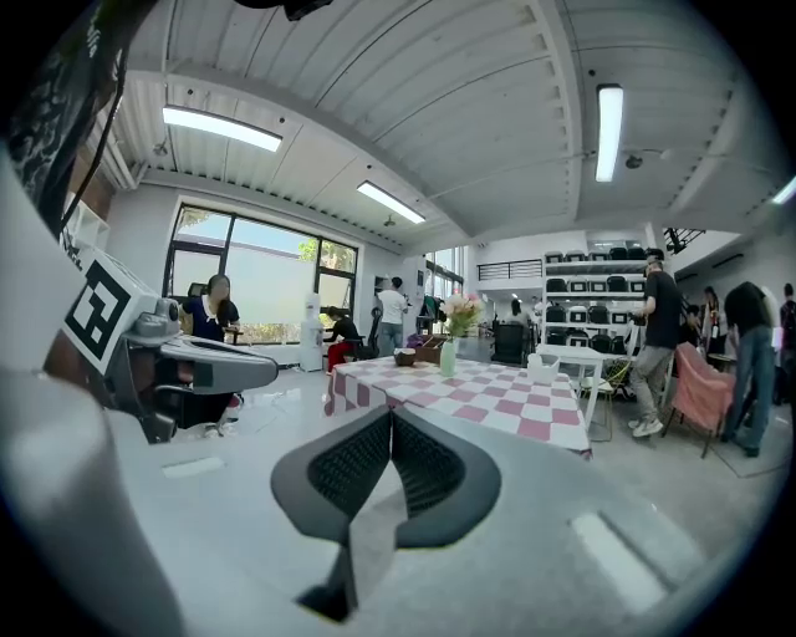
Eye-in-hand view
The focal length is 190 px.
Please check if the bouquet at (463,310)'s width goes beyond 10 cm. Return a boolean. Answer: true
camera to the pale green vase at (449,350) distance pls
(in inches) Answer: 25.6 in
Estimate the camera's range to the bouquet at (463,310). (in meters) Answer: 0.648 m
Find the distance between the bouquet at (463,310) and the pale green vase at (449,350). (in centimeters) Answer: 15.1 cm
